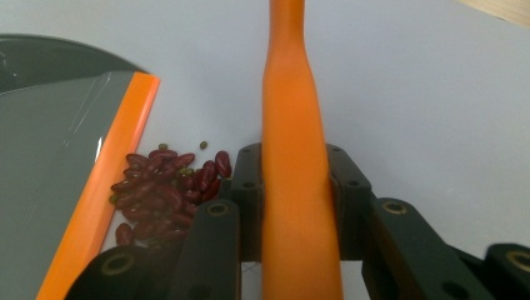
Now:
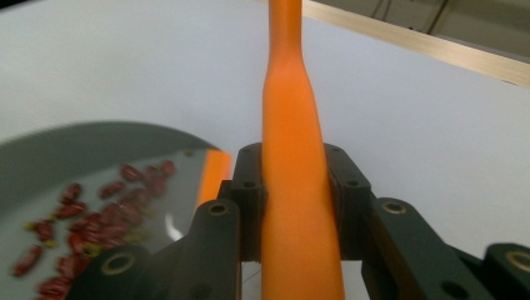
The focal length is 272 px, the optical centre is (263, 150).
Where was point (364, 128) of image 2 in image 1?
[326, 58]
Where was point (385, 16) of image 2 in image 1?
out of view
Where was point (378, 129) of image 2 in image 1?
[340, 60]
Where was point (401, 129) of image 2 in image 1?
[366, 61]
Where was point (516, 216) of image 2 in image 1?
[459, 152]
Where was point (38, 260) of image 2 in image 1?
out of view
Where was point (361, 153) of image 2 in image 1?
[317, 83]
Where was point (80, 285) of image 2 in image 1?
on the gripper
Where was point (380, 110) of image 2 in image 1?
[348, 41]
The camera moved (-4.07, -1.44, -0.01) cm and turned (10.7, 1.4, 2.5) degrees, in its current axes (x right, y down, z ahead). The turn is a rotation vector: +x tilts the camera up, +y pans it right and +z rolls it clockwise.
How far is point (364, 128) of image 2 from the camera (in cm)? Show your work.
Same point in image 1: (326, 58)
Lens distortion: small
Without the rotation = (326, 58) rotated by (-10.7, -1.4, -2.5) degrees = (314, 110)
Shift in x = 314 - 364 = -50 px
Pixels from centre = 314 - 263 = 51 px
Depth = (focal length × move right - pixels from centre × move ahead) / shift = (272 × (-4.07) - 51 × (-0.01)) / (-50) = (-1107.04 - (-0.51)) / (-50) = -1106.53 / (-50) = 22.1 cm
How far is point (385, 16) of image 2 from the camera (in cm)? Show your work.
Same point in image 1: out of view, so can't triangulate
Depth ≈ 120.2 cm
